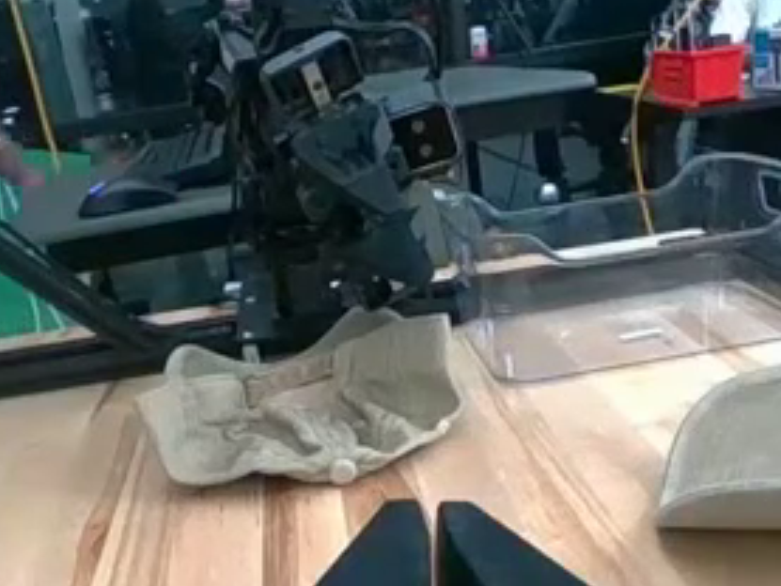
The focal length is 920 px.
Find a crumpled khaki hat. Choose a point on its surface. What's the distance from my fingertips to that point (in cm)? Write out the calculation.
Where the fingertips would meet: at (440, 536), depth ≈ 10.9 cm
Crumpled khaki hat: at (297, 398), depth ≈ 65.9 cm
Forward = object depth - fingertip depth = 65.9 - 10.9 = 55.0 cm
Right of the fingertips ≈ -5.0 cm
Down from the fingertips ≈ -0.6 cm
Straight-line distance = √(forward² + right² + down²) = √(55.0² + (-5.0)² + (-0.6)²) = 55.2 cm
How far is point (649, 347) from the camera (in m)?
0.625
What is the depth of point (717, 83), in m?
2.434
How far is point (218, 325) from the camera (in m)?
0.814
